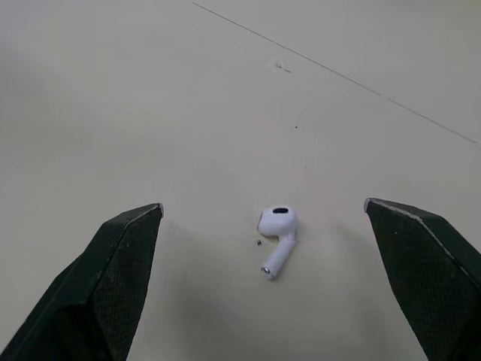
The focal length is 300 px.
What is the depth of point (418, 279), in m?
0.073
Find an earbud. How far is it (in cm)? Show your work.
Pixel: (277, 234)
Edges: (277, 206), (277, 275)
Size in pixels = 275 - 206 = 69 px
Actual size ≈ 3.1 cm
Distance = focal length · actual size / size in pixels = 300 · 3.1 / 69 = 13.5 cm
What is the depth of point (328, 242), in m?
0.134
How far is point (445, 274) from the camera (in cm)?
6.3
